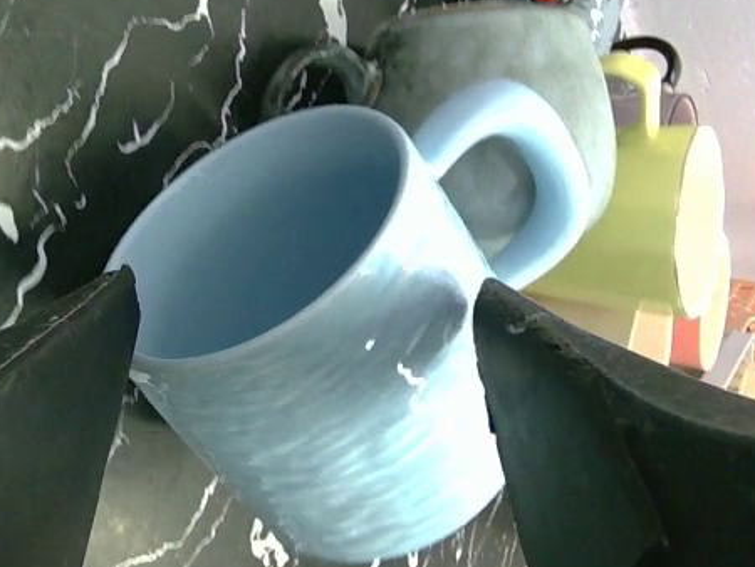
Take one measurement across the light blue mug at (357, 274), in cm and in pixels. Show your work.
True span ≈ 10.3 cm
Endpoints: (322, 108), (415, 548)
Span in the image = √((415 − 322)² + (548 − 108)²) = 450 px
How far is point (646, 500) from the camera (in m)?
0.07
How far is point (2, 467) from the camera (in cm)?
8.6
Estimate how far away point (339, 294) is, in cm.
12.0
